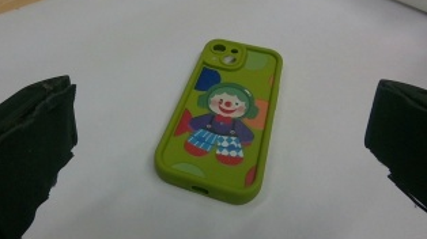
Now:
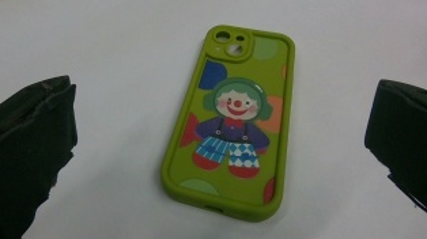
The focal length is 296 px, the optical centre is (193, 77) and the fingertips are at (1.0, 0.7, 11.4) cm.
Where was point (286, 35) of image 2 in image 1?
[275, 51]
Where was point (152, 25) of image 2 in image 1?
[156, 36]
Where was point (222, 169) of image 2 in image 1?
[210, 156]
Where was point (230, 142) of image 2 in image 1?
[219, 134]
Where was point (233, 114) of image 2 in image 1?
[223, 112]
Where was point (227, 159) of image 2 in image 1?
[215, 148]
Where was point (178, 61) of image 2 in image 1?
[178, 68]
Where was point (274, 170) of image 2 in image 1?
[256, 160]
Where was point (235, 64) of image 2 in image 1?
[229, 72]
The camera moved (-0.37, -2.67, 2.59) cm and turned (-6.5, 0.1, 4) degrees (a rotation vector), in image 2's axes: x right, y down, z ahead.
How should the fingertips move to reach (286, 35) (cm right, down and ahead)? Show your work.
Match in image 1: (275, 51)
Lens distortion: small
With the camera's turn undone = (275, 51) rotated by (6.5, -0.1, -4) degrees = (273, 11)
Disparity in y = 11 − 35 = -24 px
Pixels from centre = 11 − 77 = -66 px
Depth = (focal length × move down − pixels from centre × move ahead) ÷ disparity = (296 × (-2.67) − (-66) × 2.59) ÷ (-24) = (-790.32 − (-170.94)) ÷ (-24) = -619.38 ÷ (-24) = 25.8 cm
Right of the camera = (x − centre x) × depth ÷ focal length = (286 − 193) × 25.8 ÷ 296 = 8.1 cm
Down from the camera = (y − centre y) × depth ÷ focal length = (35 − 77) × 25.8 ÷ 296 = -3.7 cm
From the fingertips = (right, down, depth) − fingertips = (8.1, -3.7, 25.8) − (1.0, 0.7, 11.4) = (7.1, -4.4, 14.4) cm
Is that point where the fingertips would close? no
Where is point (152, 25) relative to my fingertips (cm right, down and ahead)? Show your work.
Match in image 1: (156, 36)
Lens distortion: small
With the camera's turn undone = (156, 36) rotated by (6.5, -0.1, -4) degrees = (151, 4)
Disparity in y = 4 − 25 = -21 px
Pixels from centre = 4 − 77 = -73 px
Depth = (focal length × move down − pixels from centre × move ahead) ÷ disparity = (296 × (-2.67) − (-73) × 2.59) ÷ (-21) = (-790.32 − (-189.07)) ÷ (-21) = -601.25 ÷ (-21) = 28.6 cm
Right of the camera = (x − centre x) × depth ÷ focal length = (152 − 193) × 28.6 ÷ 296 = -4.0 cm
Down from the camera = (y − centre y) × depth ÷ focal length = (25 − 77) × 28.6 ÷ 296 = -5.0 cm
From the fingertips = (right, down, depth) − fingertips = (-4.0, -5.0, 28.6) − (1.0, 0.7, 11.4) = (-5.0, -5.7, 17.2) cm
Is that point where the fingertips would close? no
